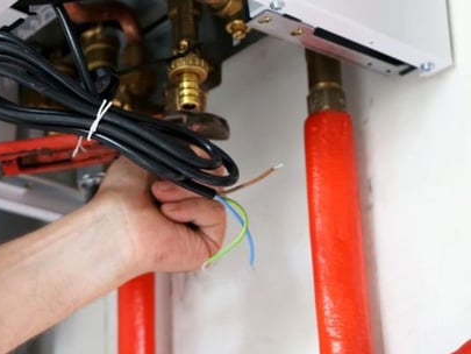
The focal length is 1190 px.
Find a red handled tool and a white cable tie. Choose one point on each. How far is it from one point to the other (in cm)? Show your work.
Red handled tool: pixel (20, 156), depth ≈ 124.9 cm
White cable tie: pixel (93, 126), depth ≈ 103.8 cm
Difference in the image plane ≈ 8.4 cm
Depth difference = 124.9 − 103.8 = 21.1 cm
Distance = √(difference in the image plane² + depth difference²) = √(8.4² + 21.1²) = 22.7 cm
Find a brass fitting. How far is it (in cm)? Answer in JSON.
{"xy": [325, 83], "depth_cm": 118.1}
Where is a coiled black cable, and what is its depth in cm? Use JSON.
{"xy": [85, 105], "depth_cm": 103.8}
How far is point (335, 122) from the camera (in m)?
1.16
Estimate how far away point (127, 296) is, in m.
1.31
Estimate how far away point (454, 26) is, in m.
1.15
